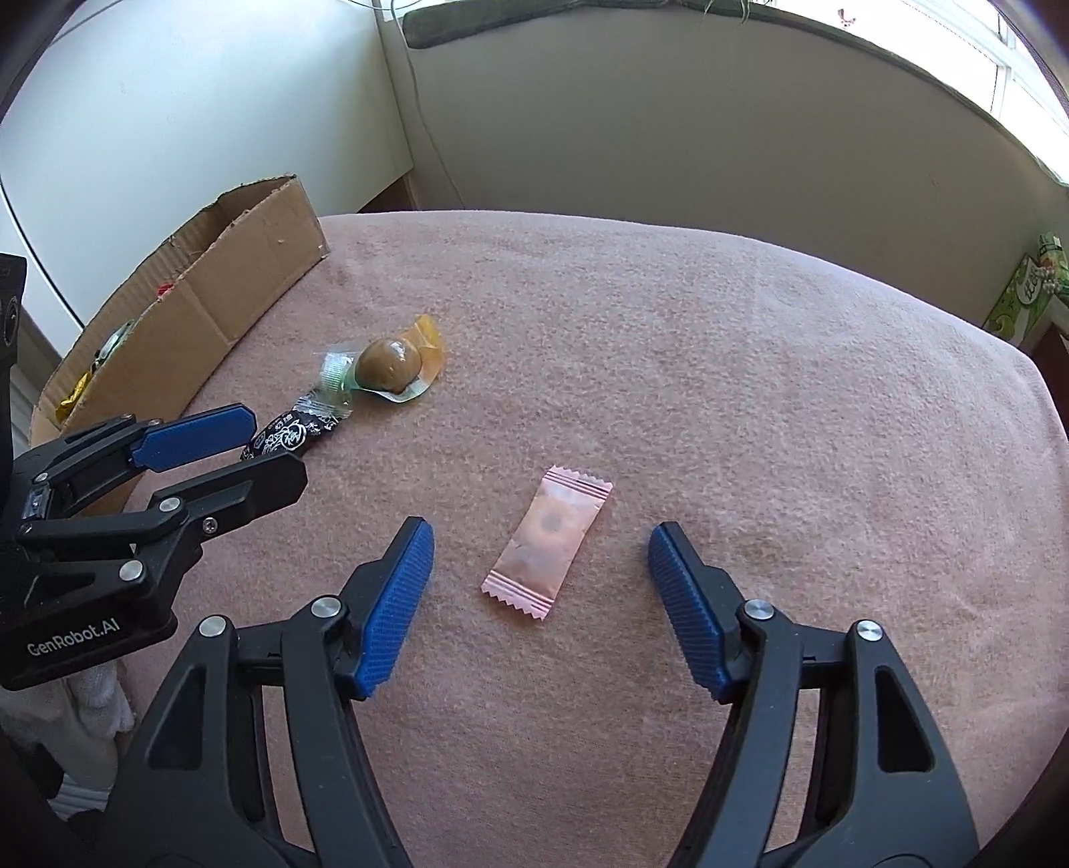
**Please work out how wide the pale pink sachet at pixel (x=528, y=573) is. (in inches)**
0.8

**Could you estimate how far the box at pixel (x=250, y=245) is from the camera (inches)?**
7.1

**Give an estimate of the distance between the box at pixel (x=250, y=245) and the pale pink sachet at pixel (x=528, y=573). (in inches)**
9.1

